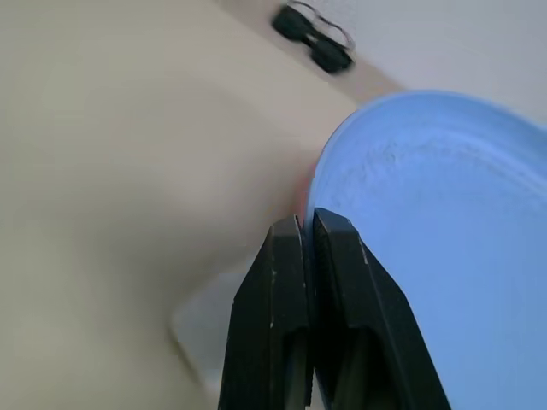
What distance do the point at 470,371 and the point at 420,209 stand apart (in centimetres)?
6.3

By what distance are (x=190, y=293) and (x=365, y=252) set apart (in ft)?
0.452

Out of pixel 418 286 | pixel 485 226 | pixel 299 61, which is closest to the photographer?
pixel 418 286

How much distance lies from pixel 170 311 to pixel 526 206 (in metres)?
0.192

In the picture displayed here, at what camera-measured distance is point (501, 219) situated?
161 mm

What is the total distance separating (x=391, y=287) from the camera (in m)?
0.066

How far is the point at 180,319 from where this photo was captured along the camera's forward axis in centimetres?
17.7

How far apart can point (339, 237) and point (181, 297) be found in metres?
0.133

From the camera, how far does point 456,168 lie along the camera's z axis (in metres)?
0.163

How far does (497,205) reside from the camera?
0.538ft

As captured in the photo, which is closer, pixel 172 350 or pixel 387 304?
pixel 387 304

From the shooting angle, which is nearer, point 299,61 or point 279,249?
point 279,249

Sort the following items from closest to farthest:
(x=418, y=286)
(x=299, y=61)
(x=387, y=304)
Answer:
(x=387, y=304) → (x=418, y=286) → (x=299, y=61)

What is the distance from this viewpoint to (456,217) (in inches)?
5.93

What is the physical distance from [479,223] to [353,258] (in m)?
0.116

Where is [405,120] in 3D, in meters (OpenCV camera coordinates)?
(0.060, -0.038, 0.150)

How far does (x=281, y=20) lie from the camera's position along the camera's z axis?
1.576 ft

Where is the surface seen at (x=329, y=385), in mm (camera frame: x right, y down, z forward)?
(12, 36, 66)

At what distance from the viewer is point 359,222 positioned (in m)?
0.128

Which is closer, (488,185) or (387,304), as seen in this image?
(387,304)

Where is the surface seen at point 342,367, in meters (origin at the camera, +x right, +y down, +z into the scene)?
(0.013, 0.030, 0.062)

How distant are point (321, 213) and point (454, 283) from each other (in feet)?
0.247

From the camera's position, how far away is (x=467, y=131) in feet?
0.540
